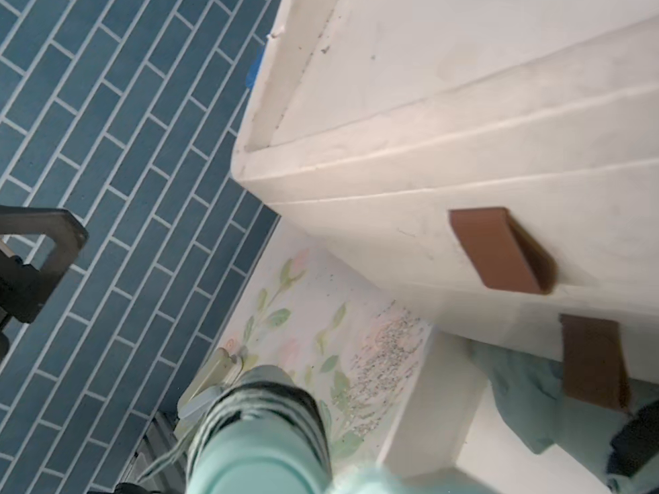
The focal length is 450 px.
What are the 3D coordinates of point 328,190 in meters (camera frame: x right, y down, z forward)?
(-0.002, -0.022, 0.189)

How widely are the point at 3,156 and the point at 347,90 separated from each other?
59.2 cm

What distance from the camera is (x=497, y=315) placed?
0.24m

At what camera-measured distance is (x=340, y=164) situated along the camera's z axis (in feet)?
0.54

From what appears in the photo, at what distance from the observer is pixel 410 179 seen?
0.508ft

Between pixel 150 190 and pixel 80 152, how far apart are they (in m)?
0.12

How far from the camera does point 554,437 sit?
28.1cm

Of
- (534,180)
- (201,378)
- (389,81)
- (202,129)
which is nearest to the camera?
(534,180)

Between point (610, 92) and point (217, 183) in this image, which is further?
point (217, 183)

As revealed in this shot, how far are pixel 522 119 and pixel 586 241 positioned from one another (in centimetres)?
5.1

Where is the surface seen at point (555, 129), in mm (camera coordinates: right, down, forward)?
(49, -25, 113)

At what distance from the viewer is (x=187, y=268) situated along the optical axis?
0.74 meters

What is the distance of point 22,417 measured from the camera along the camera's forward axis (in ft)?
1.99

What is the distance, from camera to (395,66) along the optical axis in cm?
18.6

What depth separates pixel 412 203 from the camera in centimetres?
17.0

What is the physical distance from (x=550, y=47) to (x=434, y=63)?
1.70 inches

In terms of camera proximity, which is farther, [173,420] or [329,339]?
[173,420]

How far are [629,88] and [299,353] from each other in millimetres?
480

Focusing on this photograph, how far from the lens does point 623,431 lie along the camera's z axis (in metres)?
0.25

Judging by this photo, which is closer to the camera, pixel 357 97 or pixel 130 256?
pixel 357 97

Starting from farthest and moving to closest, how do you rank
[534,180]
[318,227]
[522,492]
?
[522,492] > [318,227] > [534,180]

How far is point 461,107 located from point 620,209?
0.04 meters

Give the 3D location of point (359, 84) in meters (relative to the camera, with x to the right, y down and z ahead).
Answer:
(0.011, -0.065, 0.202)
